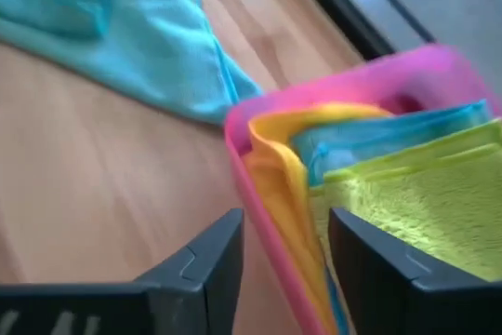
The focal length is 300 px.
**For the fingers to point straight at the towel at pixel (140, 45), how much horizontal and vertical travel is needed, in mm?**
113 mm left, 65 mm up

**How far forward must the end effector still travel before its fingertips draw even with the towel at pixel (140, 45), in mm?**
185 mm

